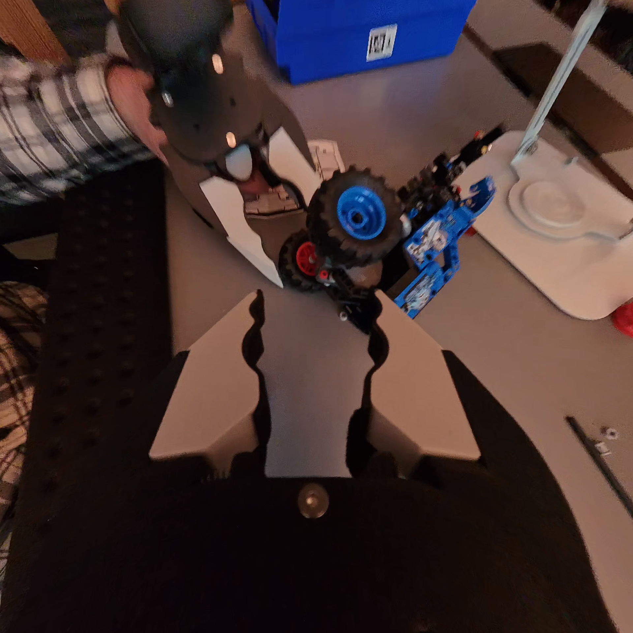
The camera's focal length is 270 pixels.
How far is the spot at pixel x=308, y=443 from me, looking through this camera in centimetres? -> 20.2 centimetres
Find the distance between the spot at pixel x=130, y=74 and the camera. Report lengths in centimetres. -> 21.1 centimetres
Distance of the spot at pixel x=472, y=471 from the lens in centimetres? -> 5.8 centimetres
I'd like the distance from the camera to the spot at pixel x=570, y=279. Report lengths in centimetres. -> 25.2 centimetres
Measured from the camera, is the spot at pixel x=388, y=377 farther than the spot at pixel x=124, y=296? Yes or no? -> No
